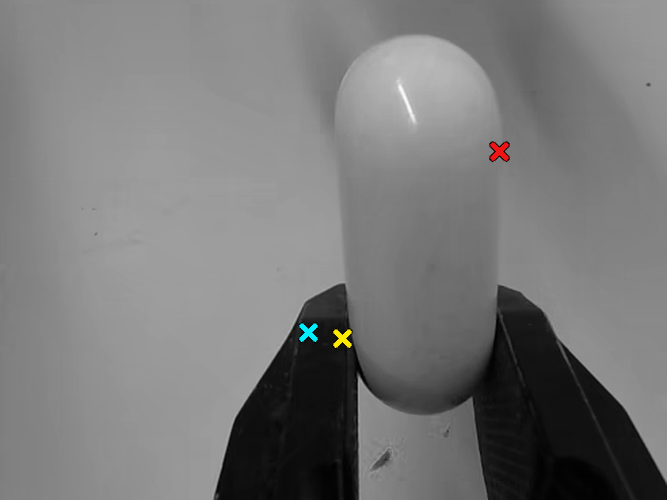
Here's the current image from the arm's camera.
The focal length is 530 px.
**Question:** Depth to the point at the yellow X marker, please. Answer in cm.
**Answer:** Around 7.2 centimetres.

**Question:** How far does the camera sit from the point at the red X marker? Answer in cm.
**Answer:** Around 6.9 centimetres.

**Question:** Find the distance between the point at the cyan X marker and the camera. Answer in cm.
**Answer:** Around 7.4 centimetres.

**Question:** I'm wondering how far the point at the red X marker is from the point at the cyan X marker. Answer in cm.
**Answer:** Around 3.6 centimetres.

